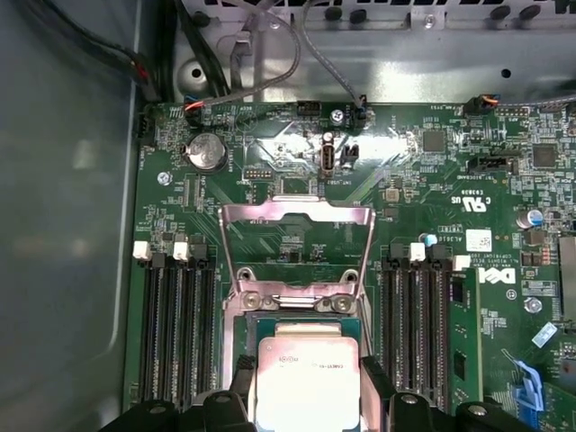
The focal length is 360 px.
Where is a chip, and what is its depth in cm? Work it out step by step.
Pixel: (544, 153)
Endpoints: (534, 156), (556, 156)
Size in the image = 556 - 534 = 22 px
Real size ≈ 1.2 cm
Depth = focal length × real size / size in the image = 360 × 1.2 / 22 = 19.6 cm
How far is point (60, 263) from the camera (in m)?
0.14
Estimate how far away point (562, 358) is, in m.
0.18
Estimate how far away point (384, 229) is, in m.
0.19
